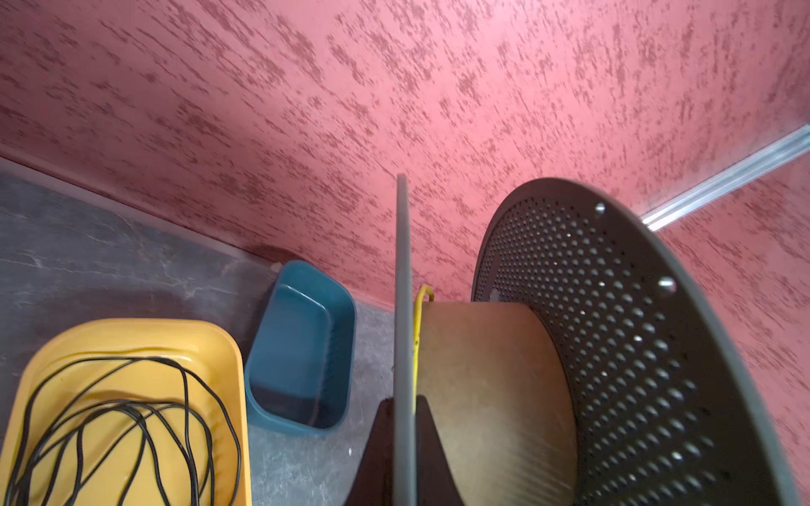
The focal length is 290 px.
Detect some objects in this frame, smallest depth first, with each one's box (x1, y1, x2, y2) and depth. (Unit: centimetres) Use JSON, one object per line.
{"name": "yellow plastic bin", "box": [0, 319, 251, 506], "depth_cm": 34.9}
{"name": "teal plastic bin", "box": [245, 261, 356, 435], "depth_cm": 46.7}

